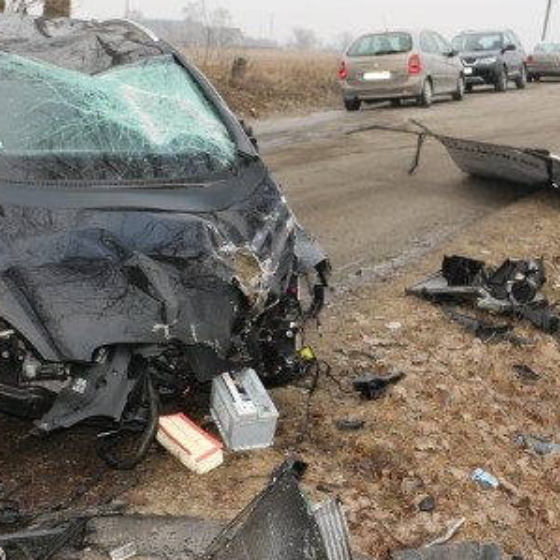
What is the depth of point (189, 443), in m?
3.809
